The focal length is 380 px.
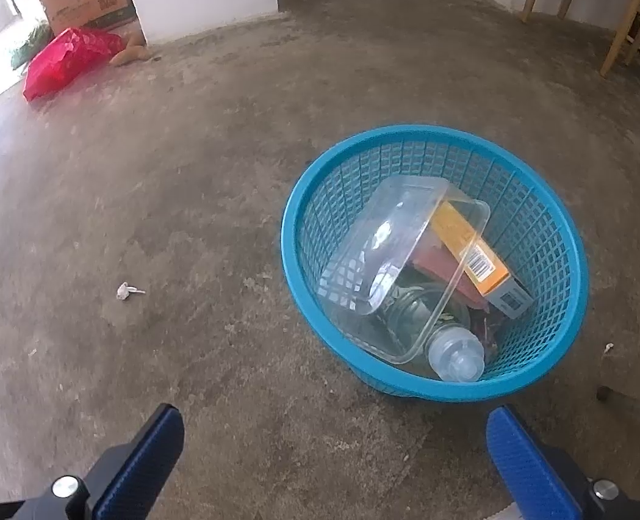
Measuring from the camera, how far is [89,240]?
0.56m

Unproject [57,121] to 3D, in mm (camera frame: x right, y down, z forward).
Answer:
(-688, -387, 769)

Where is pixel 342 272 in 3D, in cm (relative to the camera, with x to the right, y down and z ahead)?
(1.8, 1.0, 30.5)

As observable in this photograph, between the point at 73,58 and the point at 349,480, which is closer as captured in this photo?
the point at 349,480

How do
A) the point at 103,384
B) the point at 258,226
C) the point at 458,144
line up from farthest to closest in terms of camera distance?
the point at 258,226 → the point at 103,384 → the point at 458,144

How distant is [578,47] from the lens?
94.1 cm

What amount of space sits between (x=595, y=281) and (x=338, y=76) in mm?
636

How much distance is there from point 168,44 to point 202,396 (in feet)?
3.21

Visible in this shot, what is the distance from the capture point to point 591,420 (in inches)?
15.00

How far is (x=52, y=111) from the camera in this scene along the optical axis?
80.2cm

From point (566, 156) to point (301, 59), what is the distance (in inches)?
24.14

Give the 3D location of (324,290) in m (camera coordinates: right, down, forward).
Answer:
(0.004, 0.024, 0.299)

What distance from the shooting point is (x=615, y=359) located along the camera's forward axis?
0.42 m

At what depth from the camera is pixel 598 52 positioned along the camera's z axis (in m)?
0.95

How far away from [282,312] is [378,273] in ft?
0.70

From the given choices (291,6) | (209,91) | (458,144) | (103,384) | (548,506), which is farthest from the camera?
(291,6)

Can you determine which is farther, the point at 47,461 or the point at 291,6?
the point at 291,6

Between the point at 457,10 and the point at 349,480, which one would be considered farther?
the point at 457,10

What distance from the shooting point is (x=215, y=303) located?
487 mm

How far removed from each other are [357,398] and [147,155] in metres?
0.57

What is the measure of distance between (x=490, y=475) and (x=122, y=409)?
47.1 cm

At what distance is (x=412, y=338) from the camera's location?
0.913 ft

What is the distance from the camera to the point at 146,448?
3.30 inches
